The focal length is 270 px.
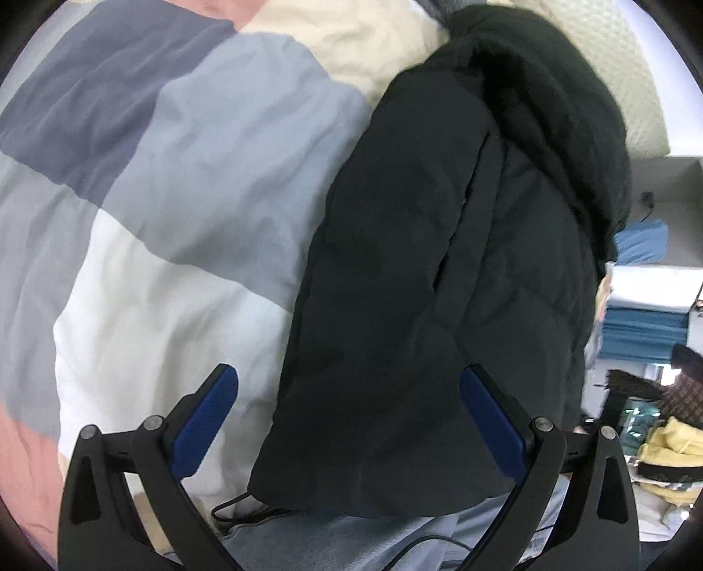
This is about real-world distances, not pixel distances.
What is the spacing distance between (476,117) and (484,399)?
0.709ft

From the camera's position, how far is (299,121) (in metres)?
0.136

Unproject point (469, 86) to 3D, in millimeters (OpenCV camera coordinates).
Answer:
(111, -186, 176)

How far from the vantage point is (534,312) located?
7.25 inches

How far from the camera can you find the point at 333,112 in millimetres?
146

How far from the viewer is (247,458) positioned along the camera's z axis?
14.5 centimetres

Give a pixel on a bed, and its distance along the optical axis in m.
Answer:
(185, 167), 0.116 m

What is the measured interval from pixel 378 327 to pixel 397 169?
0.290ft

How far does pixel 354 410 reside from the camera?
0.128 metres

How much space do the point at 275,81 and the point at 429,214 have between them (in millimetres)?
128

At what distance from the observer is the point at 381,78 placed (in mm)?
170

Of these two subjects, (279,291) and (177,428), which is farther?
(279,291)

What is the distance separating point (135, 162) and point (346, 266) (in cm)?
13.8

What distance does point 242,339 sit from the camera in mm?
137

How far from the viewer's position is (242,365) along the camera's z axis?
13.9 centimetres

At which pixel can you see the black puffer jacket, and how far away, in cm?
(440, 272), 15.8 cm

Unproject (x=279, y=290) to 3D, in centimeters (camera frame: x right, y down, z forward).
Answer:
(-3.8, 0.0, 14.5)

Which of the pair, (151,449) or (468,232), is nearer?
(151,449)

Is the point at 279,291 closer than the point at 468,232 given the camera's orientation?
Yes
